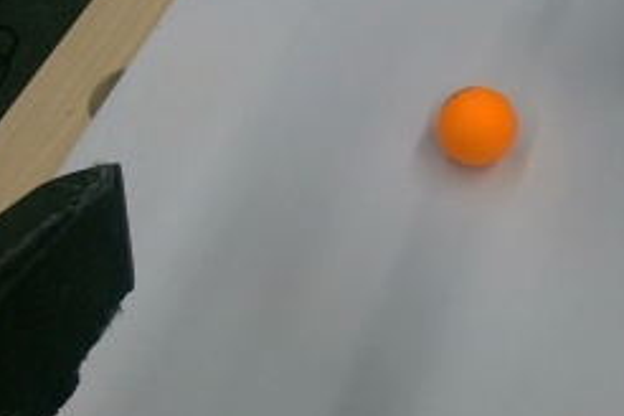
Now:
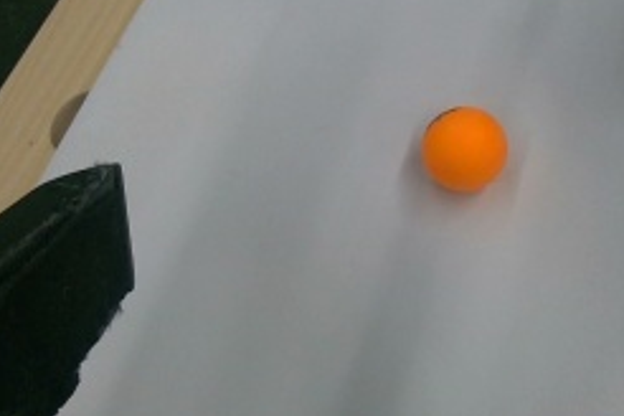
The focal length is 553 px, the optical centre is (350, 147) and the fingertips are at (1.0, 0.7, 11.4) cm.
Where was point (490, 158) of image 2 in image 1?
[501, 135]
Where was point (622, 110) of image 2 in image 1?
out of view
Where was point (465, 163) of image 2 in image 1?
[477, 139]
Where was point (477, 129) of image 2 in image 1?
[489, 108]
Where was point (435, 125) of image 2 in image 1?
[450, 103]
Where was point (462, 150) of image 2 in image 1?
[475, 127]
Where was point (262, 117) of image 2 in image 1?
[284, 100]
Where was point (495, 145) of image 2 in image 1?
[506, 123]
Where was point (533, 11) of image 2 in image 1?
[548, 7]
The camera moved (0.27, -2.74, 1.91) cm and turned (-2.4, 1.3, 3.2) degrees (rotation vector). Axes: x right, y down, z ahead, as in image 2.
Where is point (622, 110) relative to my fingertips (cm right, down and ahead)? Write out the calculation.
Same point in image 1: out of view, so can't triangulate
Estimated depth ≈ 27.9 cm
Right of the camera ≈ 13.9 cm
Down from the camera ≈ -1.9 cm
Offset = (right, down, depth) - fingertips = (13.9, -1.9, 27.9) - (1.0, 0.7, 11.4) = (12.9, -2.6, 16.5) cm
Between the fingers? no
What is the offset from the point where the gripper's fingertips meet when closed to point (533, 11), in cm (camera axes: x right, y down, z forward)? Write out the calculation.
Same point in image 1: (548, 7)
Lens distortion: small
Without the rotation = (548, 7) rotated by (2.4, -1.3, -3.2) degrees = (527, -27)
Disparity in y = -27 - 11 = -38 px
Pixels from centre = -27 - 147 = -174 px
Depth = (focal length × move down - pixels from centre × move ahead) / disparity = (553 × (-2.74) - (-174) × 1.91) / (-38) = (-1515.22 - (-332.34)) / (-38) = -1182.88 / (-38) = 31.1 cm
Right of the camera = (x - centre x) × depth / focal length = (533 - 350) × 31.1 / 553 = 10.3 cm
Down from the camera = (y - centre y) × depth / focal length = (11 - 147) × 31.1 / 553 = -7.6 cm
Offset = (right, down, depth) - fingertips = (10.3, -7.6, 31.1) - (1.0, 0.7, 11.4) = (9.3, -8.3, 19.7) cm
Between the fingers? no
